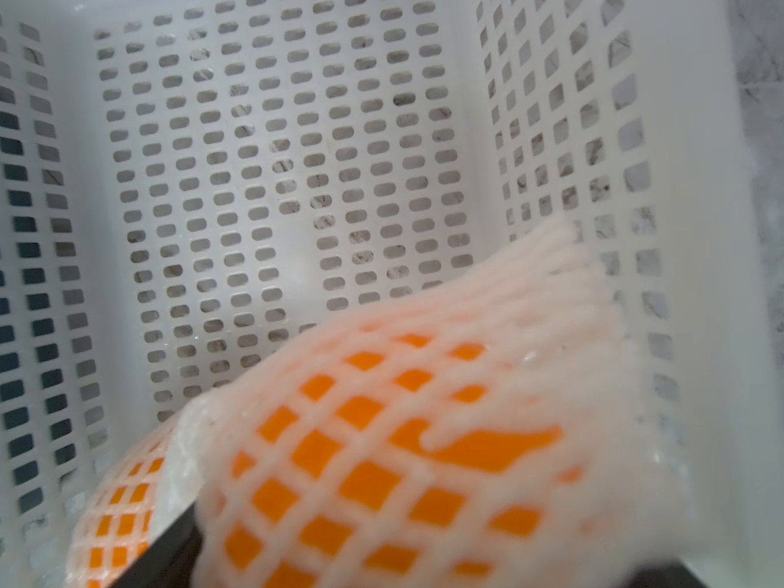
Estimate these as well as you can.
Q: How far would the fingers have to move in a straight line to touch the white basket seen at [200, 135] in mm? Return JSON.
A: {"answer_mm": 180}
